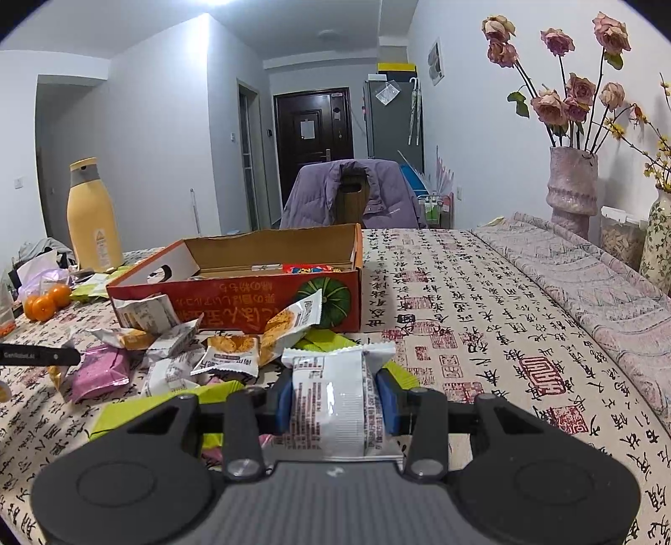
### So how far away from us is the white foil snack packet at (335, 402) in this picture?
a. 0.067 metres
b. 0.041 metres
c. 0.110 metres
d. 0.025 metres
c

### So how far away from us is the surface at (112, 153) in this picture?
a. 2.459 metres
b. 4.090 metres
a

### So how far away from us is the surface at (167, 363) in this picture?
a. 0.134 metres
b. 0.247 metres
b

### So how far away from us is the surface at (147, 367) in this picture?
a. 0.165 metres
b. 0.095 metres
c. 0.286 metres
c

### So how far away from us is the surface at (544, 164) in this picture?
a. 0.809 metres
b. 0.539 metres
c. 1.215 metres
a

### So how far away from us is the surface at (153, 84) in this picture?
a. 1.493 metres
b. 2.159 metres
b

